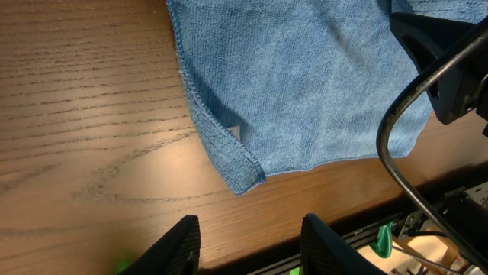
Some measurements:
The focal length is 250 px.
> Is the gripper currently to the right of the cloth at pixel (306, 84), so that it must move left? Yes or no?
no
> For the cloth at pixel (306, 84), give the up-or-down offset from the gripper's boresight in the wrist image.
up 2.0 cm
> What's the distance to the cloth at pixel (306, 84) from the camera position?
approx. 21.2 cm
